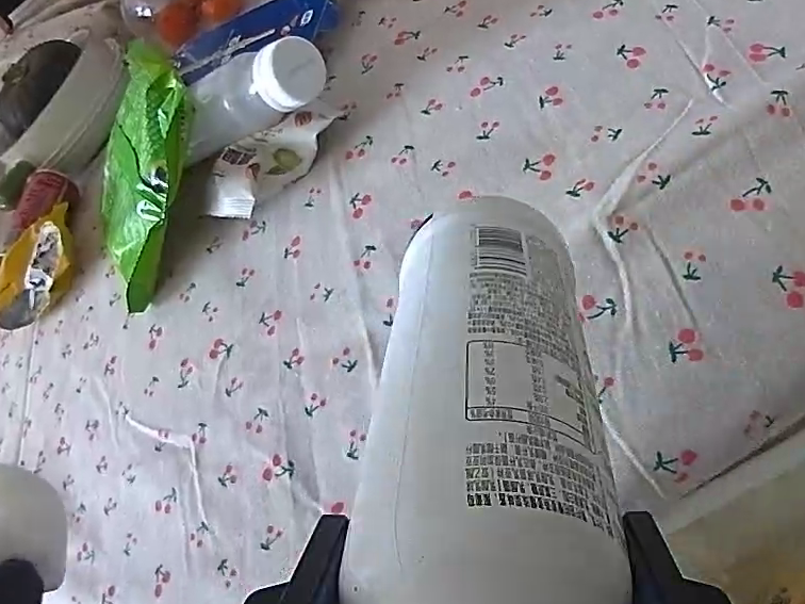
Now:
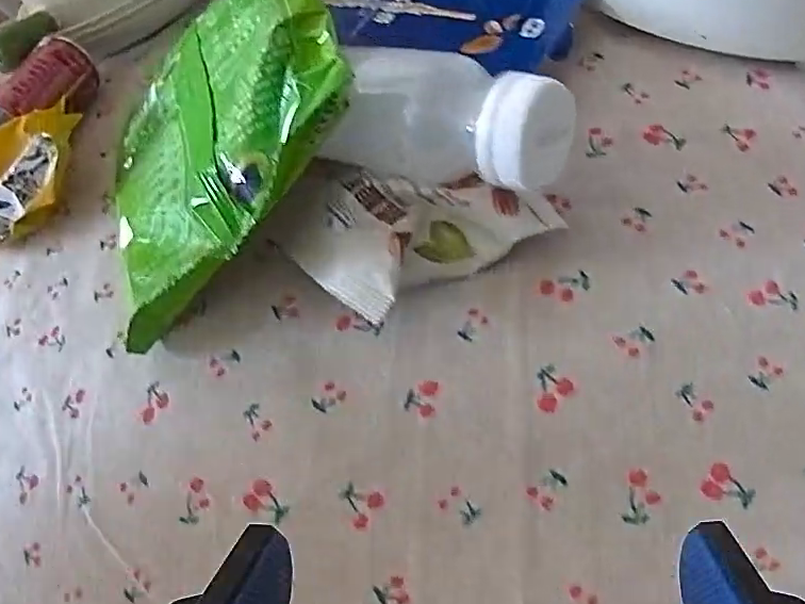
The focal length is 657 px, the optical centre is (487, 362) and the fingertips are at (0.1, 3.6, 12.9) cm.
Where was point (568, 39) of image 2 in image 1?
[333, 12]
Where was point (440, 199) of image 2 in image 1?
[267, 136]
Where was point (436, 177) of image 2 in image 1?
[260, 126]
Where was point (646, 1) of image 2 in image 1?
out of view
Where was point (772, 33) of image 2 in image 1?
out of view
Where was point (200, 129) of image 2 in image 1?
[133, 170]
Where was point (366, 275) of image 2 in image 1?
[236, 194]
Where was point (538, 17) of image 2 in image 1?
[308, 9]
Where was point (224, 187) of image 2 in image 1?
[150, 189]
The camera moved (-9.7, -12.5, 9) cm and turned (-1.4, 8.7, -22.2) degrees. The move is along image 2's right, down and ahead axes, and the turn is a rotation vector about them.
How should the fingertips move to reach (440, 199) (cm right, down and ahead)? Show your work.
Same point in image 1: (267, 136)
Lens distortion: too large to triangulate
Estimated depth ~ 23.0 cm
Right of the camera = (x - centre x) * depth / focal length = (440 - 487) * 23.0 / 657 = -1.6 cm
Down from the camera = (y - centre y) * depth / focal length = (199 - 362) * 23.0 / 657 = -5.7 cm
From the fingertips = (right, down, depth) - fingertips = (-1.6, -5.7, 23.0) - (0.1, 3.6, 12.9) = (-1.7, -9.3, 10.1) cm
Between the fingers? no
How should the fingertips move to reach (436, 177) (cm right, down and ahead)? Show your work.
Same point in image 1: (260, 126)
Lens distortion: too large to triangulate
Estimated depth ~ 22.6 cm
Right of the camera ~ -1.8 cm
Down from the camera ~ -6.6 cm
From the fingertips = (right, down, depth) - fingertips = (-1.8, -6.6, 22.6) - (0.1, 3.6, 12.9) = (-1.9, -10.2, 9.7) cm
Between the fingers? no
